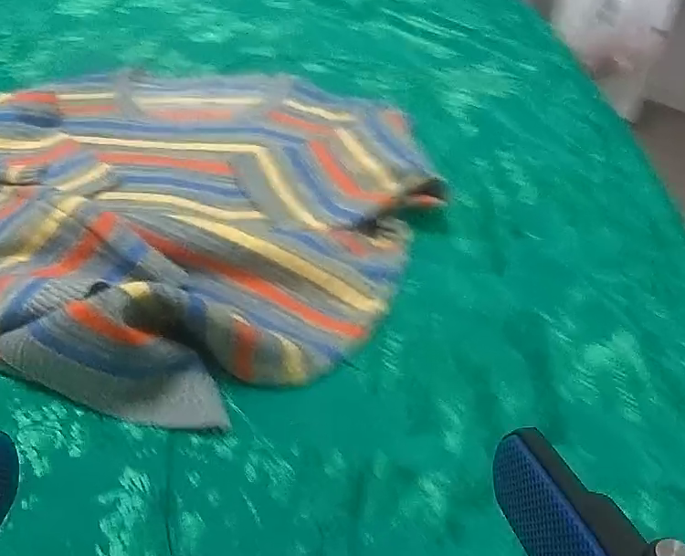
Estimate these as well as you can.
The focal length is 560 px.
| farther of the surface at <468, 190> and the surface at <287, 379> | the surface at <468, 190> |
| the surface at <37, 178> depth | 34.3 cm |
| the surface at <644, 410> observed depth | 32.6 cm |
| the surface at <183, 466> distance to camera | 25.8 cm |
